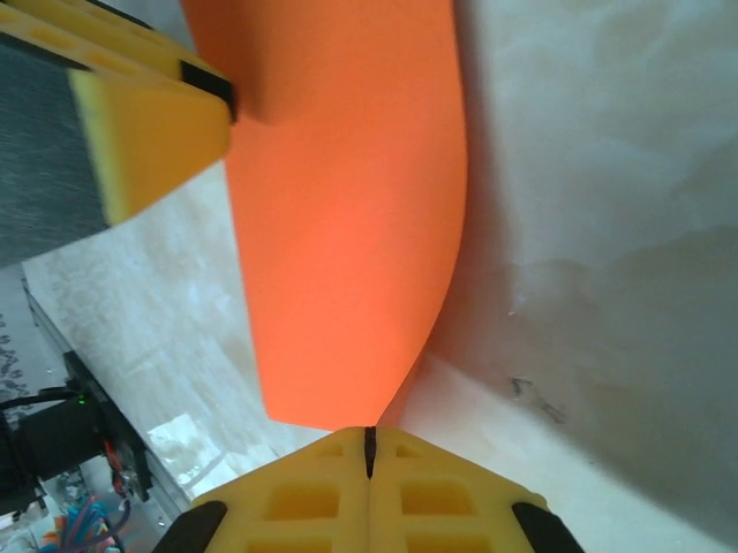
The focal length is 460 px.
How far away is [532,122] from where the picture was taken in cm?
8.0

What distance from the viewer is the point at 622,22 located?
0.219ft

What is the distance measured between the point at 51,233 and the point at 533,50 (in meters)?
0.110

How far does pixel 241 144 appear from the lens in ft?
0.467

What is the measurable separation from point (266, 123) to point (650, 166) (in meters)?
0.099

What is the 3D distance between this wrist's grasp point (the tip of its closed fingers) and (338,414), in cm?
5.5

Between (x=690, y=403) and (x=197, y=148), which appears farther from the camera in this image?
(x=197, y=148)

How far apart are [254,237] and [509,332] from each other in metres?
0.092

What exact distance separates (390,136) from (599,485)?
8.5cm

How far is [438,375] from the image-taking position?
4.50 inches

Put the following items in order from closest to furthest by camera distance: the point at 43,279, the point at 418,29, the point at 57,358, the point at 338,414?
the point at 418,29 < the point at 338,414 < the point at 43,279 < the point at 57,358

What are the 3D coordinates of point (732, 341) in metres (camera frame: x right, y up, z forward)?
(0.055, -0.009, 0.068)

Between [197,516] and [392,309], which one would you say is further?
[392,309]

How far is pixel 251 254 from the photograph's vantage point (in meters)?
0.156

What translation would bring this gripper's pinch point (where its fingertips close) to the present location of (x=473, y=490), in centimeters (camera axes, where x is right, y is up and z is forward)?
(1.5, 0.4, -2.6)

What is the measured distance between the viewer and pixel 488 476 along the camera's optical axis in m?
0.070

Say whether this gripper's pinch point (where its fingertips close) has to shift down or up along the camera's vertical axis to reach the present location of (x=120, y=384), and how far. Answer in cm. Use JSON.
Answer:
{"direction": "down", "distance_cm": 5.1}

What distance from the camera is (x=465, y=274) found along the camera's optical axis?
0.100 metres

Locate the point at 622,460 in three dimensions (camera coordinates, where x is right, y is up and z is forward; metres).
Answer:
(0.049, -0.034, 0.086)

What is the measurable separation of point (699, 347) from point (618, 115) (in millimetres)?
39

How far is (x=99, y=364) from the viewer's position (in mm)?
420

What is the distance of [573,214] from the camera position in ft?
0.262

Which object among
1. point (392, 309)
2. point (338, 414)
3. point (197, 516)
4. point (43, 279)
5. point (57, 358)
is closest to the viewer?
point (197, 516)

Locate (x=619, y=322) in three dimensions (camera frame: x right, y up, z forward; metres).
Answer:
(0.044, -0.007, 0.079)

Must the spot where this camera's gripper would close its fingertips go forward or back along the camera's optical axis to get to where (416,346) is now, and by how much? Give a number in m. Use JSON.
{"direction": "forward", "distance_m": 0.021}

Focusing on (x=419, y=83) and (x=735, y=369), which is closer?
(x=735, y=369)

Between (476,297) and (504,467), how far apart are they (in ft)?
0.139
